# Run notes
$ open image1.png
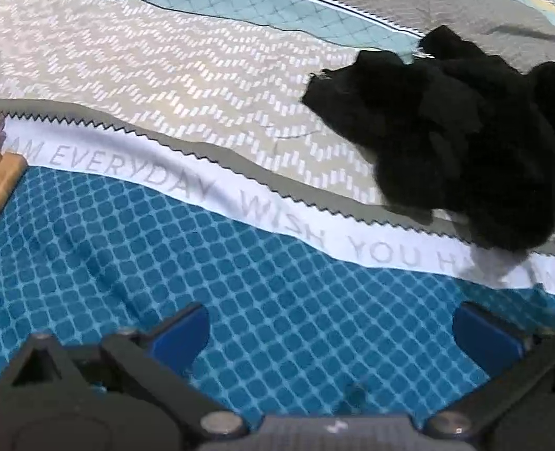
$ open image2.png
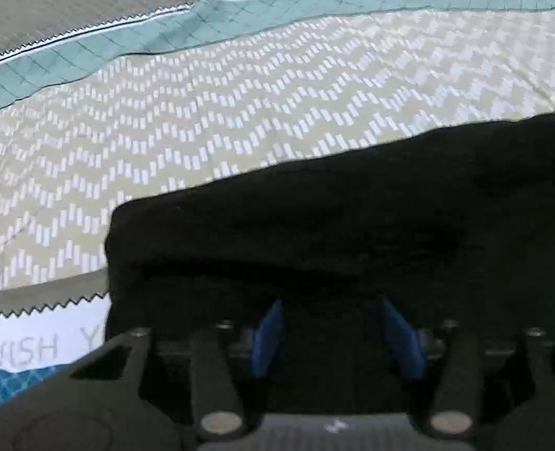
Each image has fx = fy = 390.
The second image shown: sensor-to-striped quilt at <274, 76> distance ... 33.0cm.
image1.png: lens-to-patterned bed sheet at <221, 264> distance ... 23.4cm.
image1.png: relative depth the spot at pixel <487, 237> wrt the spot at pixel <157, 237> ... 4.4cm.
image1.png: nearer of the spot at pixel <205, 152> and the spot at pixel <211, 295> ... The spot at pixel <211, 295>.
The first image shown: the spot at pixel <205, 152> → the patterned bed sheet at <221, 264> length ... 9.2cm.
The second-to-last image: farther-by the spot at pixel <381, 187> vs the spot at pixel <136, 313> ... 9.4cm.
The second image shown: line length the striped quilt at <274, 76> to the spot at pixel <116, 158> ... 15.4cm.
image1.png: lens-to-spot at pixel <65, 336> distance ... 18.8cm.
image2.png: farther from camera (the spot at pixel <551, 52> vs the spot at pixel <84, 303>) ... The spot at pixel <551, 52>.
